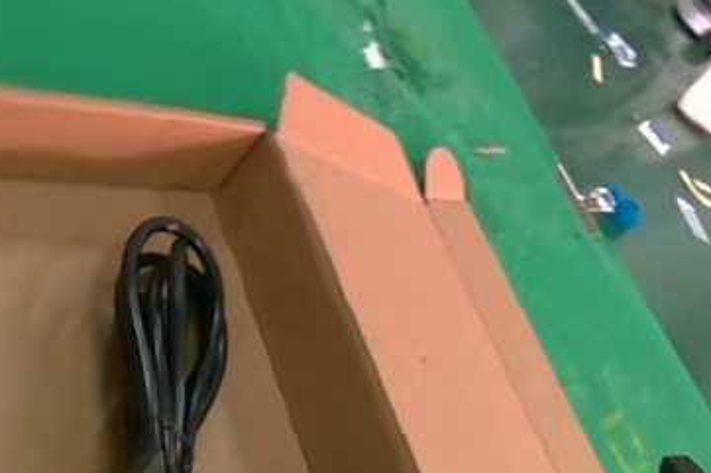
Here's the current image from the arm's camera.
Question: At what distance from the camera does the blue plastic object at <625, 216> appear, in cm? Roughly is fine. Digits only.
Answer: 254

